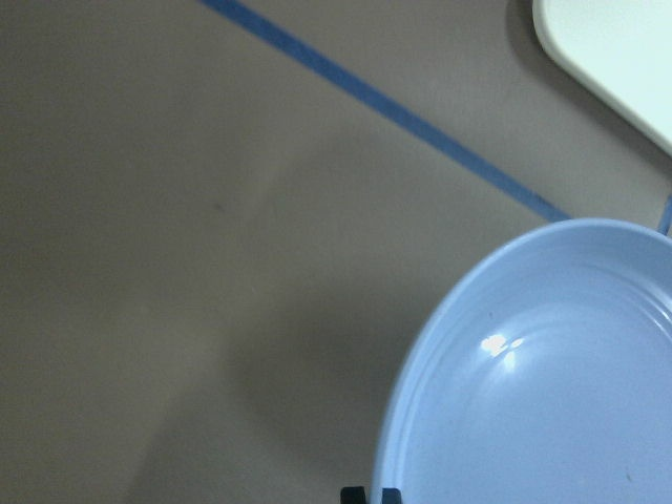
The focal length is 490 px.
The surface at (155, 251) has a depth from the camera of 21.5 centimetres.
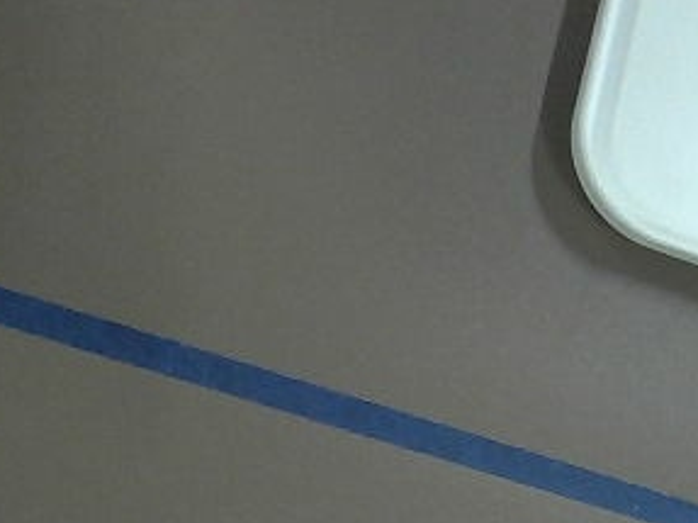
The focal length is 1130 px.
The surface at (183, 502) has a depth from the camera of 30.1 centimetres.
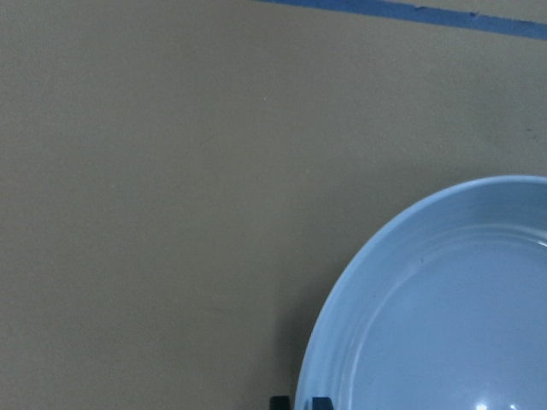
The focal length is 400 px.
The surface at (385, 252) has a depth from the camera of 16.9 centimetres.
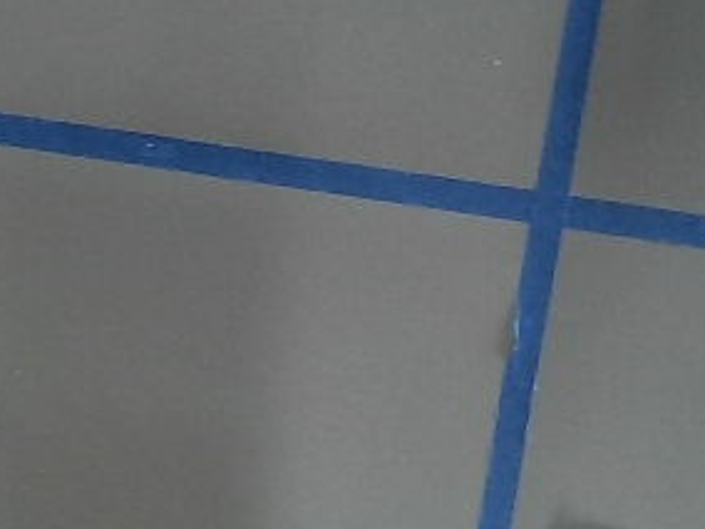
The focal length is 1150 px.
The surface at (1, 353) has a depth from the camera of 35.3 centimetres.
